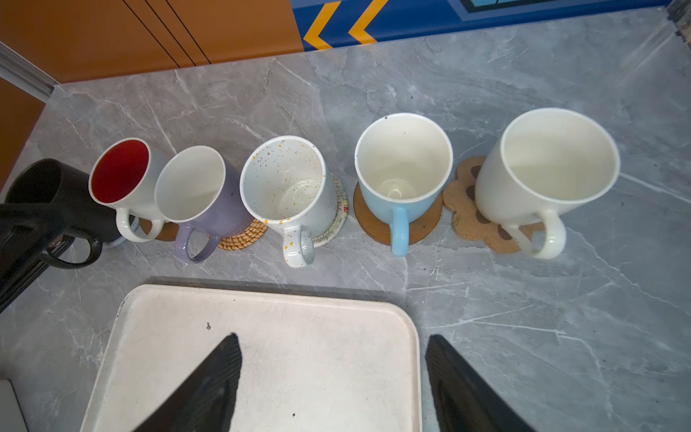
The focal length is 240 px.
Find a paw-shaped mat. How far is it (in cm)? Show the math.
Location: (464, 201)
Endpoints: (458, 165), (490, 248)
Size in the image = √((490 - 458)² + (248 - 165)²) = 89 px
Actual size ≈ 10.2 cm
Distance from the camera = focal length · actual size / size in the image = 240 · 10.2 / 89 = 27.5 cm
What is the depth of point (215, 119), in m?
0.42
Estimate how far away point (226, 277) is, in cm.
32.5
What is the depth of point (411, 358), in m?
0.26
